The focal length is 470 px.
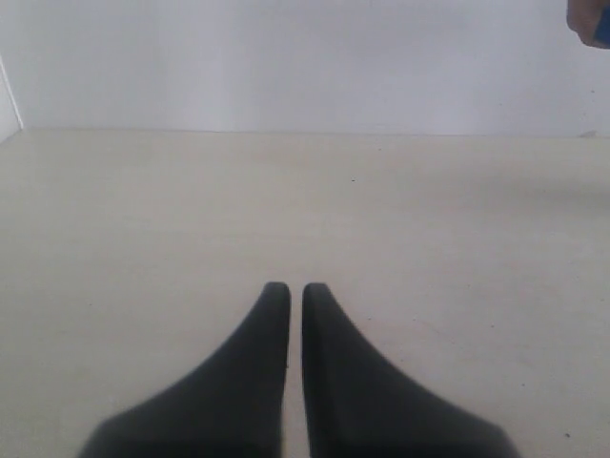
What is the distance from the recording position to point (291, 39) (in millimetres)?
625

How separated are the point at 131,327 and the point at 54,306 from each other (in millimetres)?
76

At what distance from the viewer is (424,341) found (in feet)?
1.185

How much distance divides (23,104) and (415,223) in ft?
1.937

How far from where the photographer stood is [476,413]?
308 mm

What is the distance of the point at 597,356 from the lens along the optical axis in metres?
0.347

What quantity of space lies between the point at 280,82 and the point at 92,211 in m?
0.302

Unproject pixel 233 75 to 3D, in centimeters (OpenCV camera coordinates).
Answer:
(-9.7, -18.4, 65.6)

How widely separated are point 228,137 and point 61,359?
16.27 inches

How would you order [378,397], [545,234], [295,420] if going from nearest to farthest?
[378,397] < [295,420] < [545,234]

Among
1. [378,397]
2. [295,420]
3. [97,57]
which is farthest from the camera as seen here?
[97,57]

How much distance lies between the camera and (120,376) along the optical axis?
337 mm

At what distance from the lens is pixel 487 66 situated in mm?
637

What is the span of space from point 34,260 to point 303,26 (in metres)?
0.417

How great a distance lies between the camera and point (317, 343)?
0.282ft

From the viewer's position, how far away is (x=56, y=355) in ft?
1.165

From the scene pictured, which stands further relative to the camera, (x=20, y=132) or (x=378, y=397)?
(x=20, y=132)

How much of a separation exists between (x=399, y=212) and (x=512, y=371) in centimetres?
21.6

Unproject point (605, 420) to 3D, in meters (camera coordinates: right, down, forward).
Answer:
(0.194, 0.136, 0.303)

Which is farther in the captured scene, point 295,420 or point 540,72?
point 540,72

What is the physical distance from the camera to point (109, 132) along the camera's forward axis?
722mm

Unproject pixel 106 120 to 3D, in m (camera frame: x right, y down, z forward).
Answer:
(-0.294, -0.130, 0.706)
